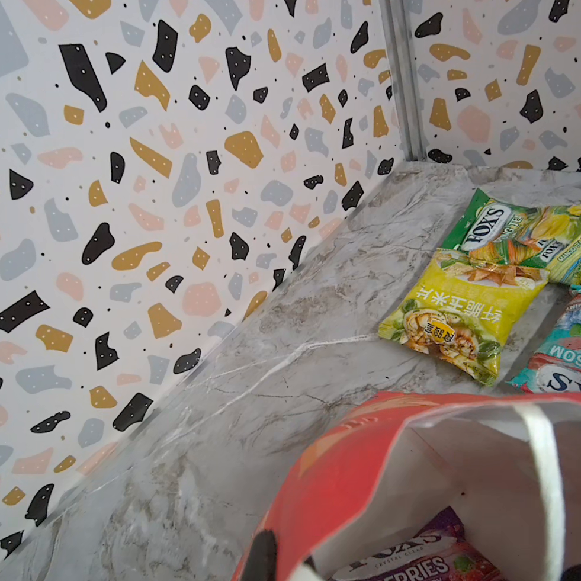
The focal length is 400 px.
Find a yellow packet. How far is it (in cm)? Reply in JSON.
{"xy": [456, 317], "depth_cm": 41.8}
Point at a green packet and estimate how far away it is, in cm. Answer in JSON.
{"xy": [551, 237], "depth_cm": 43.7}
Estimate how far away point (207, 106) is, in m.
0.50
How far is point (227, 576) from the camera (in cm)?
36.8
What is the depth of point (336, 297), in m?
0.56
